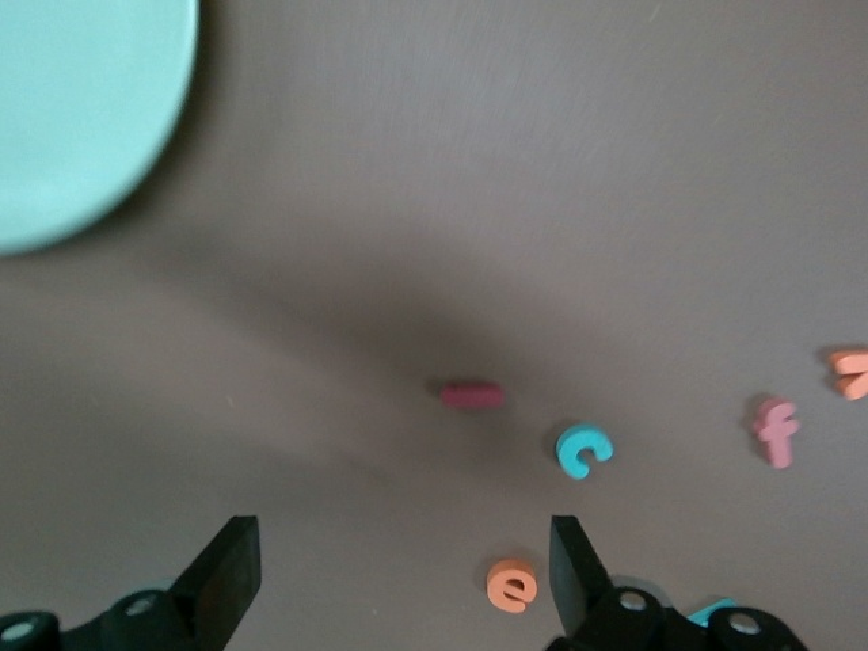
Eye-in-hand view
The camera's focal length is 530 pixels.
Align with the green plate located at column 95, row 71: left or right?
The side of the gripper that the green plate located at column 95, row 71 is on is the left.
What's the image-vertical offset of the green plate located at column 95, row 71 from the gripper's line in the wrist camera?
According to the wrist camera, the green plate located at column 95, row 71 sits relative to the claw's center line at 160mm up.
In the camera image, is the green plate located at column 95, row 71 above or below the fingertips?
The green plate located at column 95, row 71 appears above the fingertips in the camera image.
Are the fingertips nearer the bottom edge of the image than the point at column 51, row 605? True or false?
False.
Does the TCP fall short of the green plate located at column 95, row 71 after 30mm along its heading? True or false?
True
